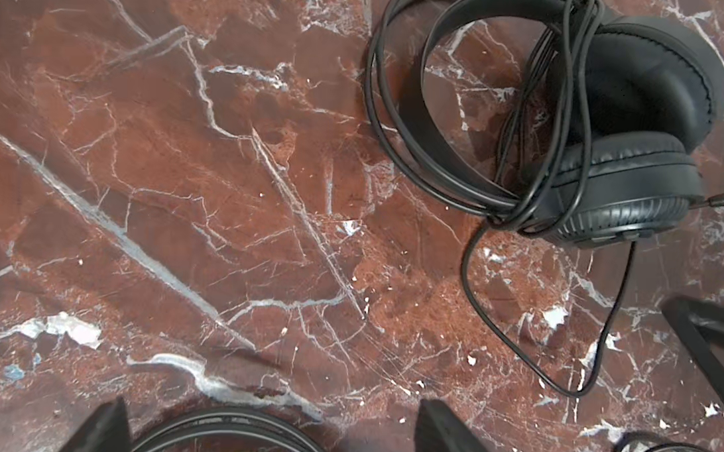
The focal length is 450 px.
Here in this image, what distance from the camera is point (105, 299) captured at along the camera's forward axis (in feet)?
0.817

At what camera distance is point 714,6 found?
486 mm

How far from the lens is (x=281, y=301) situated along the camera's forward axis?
29.4 cm

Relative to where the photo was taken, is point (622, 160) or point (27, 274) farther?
point (622, 160)

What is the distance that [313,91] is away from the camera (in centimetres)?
31.2

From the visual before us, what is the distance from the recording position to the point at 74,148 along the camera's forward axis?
0.244m

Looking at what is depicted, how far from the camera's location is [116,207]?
0.831 feet

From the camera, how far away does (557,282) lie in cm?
38.5

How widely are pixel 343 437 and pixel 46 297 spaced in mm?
202

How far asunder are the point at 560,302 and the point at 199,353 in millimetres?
273

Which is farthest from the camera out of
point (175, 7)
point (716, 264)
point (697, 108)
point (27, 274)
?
point (716, 264)

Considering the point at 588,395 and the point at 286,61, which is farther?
the point at 588,395

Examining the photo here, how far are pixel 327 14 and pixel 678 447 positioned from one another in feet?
1.338

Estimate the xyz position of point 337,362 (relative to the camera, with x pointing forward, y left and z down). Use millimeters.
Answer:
(308, 19, 83)

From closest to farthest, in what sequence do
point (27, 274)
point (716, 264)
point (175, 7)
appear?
point (27, 274), point (175, 7), point (716, 264)

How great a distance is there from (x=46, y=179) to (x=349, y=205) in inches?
7.74

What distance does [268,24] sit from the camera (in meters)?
0.301

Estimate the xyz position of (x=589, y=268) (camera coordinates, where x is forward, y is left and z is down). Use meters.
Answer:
(0.399, -0.172, 0.028)

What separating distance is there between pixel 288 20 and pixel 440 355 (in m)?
0.247

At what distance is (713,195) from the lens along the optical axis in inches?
18.16

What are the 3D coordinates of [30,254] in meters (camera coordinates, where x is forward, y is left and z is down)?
(0.232, 0.194, 0.017)

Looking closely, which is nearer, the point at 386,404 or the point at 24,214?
the point at 24,214

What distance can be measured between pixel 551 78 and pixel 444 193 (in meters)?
0.121
